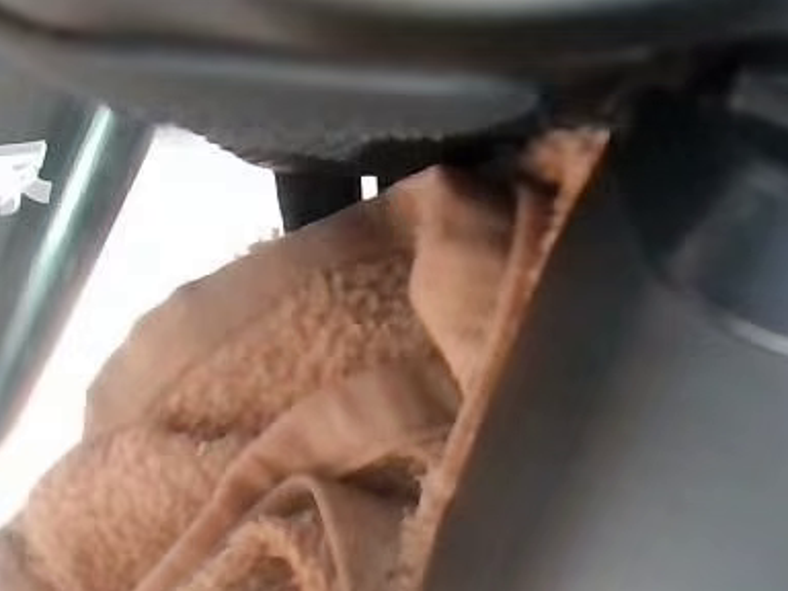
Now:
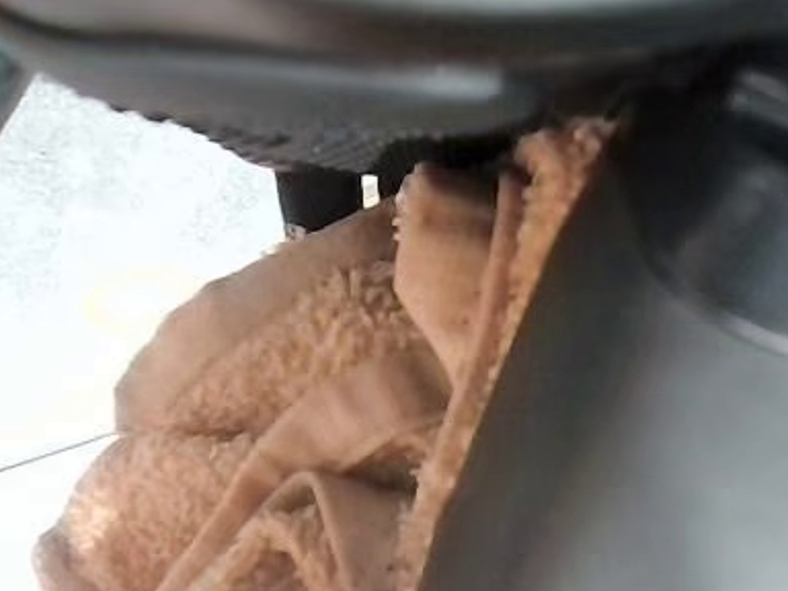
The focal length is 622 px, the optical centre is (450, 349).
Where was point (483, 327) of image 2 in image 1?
moved
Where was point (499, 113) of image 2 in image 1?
on the gripper
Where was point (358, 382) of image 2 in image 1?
moved
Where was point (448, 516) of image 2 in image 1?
on the gripper
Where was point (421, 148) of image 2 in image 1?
on the gripper
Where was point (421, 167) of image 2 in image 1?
on the gripper
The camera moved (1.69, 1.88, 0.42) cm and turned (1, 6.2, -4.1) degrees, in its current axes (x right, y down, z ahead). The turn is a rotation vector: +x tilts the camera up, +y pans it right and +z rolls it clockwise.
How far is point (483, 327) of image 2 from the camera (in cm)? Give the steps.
Same point in image 1: it moved, so can't triangulate
Depth by eye ≈ 7.7 cm
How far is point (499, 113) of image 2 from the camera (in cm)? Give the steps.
Same point in image 1: it moves with the camera, so can't triangulate
Depth by eye ≈ 6.1 cm
